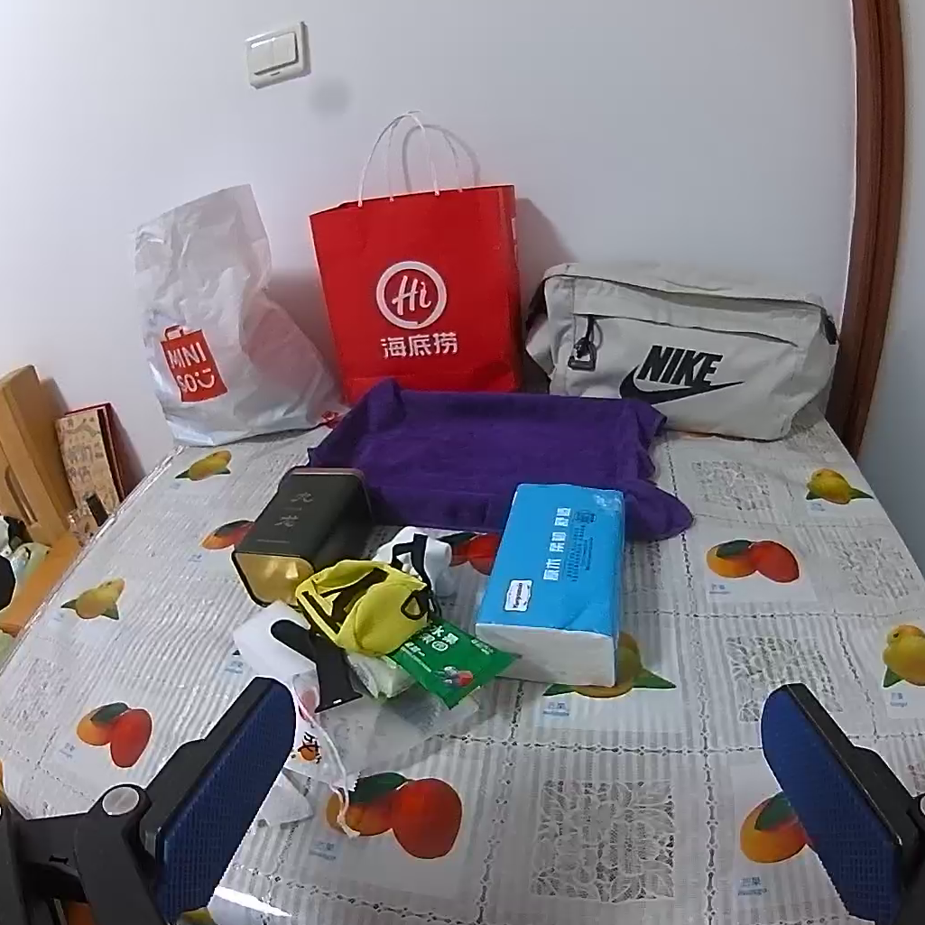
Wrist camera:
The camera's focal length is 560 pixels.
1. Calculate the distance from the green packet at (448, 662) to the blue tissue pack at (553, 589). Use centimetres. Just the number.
8.2
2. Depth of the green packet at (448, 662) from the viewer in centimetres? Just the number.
33.0
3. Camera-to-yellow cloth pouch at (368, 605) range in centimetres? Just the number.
33.2
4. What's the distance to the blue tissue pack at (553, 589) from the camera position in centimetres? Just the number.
35.8
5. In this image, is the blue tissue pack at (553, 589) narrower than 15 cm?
yes
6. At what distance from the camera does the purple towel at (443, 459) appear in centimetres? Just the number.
59.9
